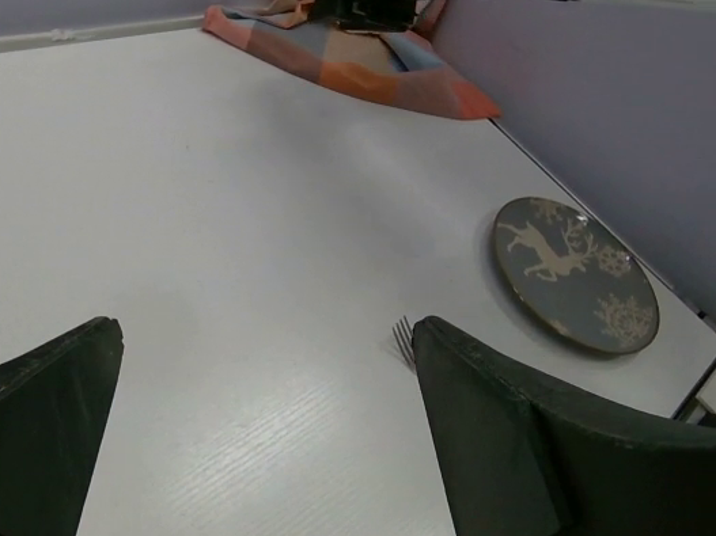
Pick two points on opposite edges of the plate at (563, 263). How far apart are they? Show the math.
Physical size ~ 20.9 cm
Edge pixels: (505, 206), (645, 346)
Size in pixels = sqrt((645 - 505)**2 + (346 - 206)**2) = 198 px
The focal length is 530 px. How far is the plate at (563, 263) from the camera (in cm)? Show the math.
Distance = focal length * physical size / size in pixels = 530 * 20.9 / 198 = 55.9 cm
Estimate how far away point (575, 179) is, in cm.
75.9
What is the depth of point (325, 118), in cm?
65.0
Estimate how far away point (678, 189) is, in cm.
66.6
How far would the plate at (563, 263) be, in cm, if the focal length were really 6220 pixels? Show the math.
Distance = focal length * physical size / size in pixels = 6220 * 20.9 / 198 = 656.6 cm
